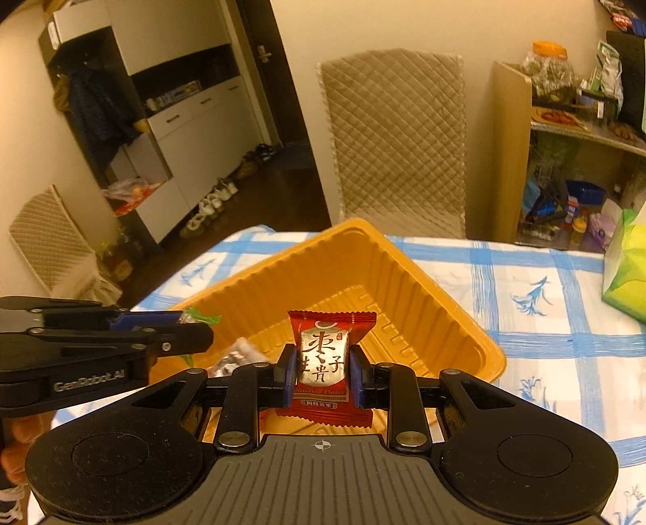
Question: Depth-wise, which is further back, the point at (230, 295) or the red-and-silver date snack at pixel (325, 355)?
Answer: It's the point at (230, 295).

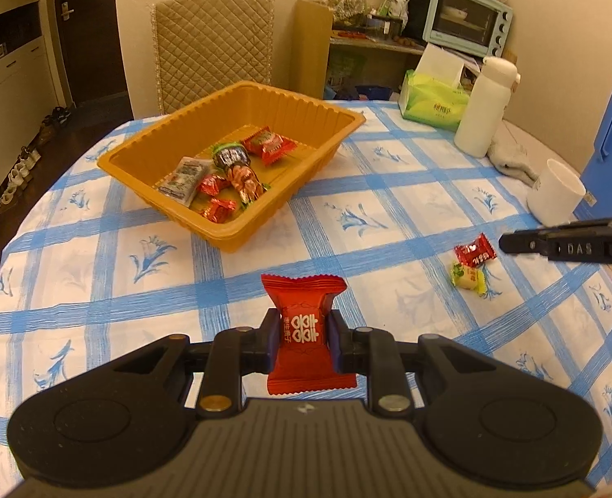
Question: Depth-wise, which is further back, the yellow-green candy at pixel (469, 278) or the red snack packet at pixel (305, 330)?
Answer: It's the yellow-green candy.

